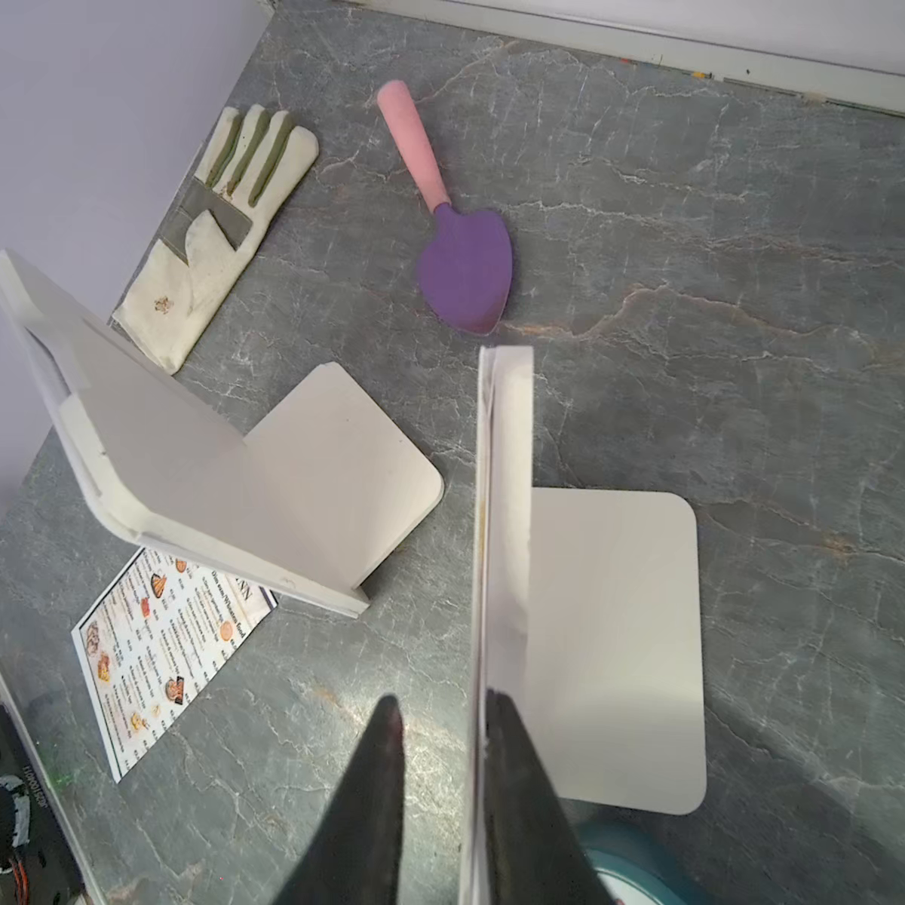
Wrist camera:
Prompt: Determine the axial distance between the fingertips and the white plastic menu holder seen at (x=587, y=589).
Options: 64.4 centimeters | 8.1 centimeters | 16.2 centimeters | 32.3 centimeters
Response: 16.2 centimeters

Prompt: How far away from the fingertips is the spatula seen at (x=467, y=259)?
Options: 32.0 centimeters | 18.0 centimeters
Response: 32.0 centimeters

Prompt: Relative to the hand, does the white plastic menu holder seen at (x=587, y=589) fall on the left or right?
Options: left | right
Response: right

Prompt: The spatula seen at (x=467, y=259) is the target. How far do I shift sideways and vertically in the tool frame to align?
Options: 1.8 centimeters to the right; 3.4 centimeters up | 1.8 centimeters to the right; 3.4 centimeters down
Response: 1.8 centimeters to the right; 3.4 centimeters up

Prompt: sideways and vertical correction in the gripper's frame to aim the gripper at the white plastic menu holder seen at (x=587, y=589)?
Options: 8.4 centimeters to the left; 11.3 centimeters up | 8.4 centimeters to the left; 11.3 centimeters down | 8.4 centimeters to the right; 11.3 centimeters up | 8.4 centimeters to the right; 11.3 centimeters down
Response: 8.4 centimeters to the right; 11.3 centimeters down

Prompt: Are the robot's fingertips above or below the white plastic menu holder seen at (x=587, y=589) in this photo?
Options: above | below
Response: below

